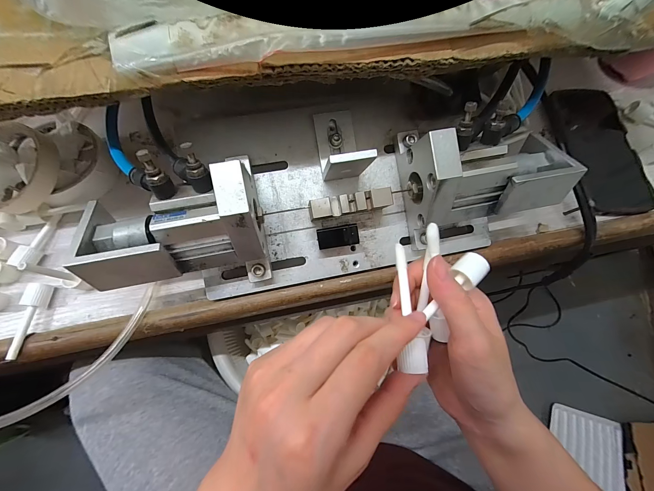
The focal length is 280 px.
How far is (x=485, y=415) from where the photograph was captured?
0.556 ft

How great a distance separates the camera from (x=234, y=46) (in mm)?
162

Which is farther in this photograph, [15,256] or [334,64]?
[15,256]

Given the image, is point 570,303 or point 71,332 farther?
point 570,303

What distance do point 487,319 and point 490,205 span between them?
10.4cm

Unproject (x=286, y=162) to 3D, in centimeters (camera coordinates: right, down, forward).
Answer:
(-3.8, -7.7, 25.6)

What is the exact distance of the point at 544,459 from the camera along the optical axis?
0.578ft

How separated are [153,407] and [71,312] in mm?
132

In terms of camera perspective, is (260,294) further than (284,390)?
Yes

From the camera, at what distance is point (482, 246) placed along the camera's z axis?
278mm

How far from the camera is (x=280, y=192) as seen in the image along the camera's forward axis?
256 mm

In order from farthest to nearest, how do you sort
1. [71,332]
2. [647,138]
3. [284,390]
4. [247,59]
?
[647,138] > [71,332] > [247,59] > [284,390]

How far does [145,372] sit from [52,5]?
0.330 metres

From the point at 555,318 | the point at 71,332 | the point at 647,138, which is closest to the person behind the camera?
the point at 71,332

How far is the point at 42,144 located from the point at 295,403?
32.5 centimetres

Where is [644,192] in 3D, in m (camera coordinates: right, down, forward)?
(0.358, -0.060, 0.312)

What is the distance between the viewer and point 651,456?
87.1cm

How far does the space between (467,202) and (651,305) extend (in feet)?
4.697

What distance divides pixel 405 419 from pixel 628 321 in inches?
52.58

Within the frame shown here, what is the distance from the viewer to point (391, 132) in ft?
0.873

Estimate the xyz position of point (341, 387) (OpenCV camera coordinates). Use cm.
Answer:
(0.7, 6.2, 12.1)

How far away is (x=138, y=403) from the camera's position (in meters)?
0.302

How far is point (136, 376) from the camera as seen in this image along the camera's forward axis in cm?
31.1
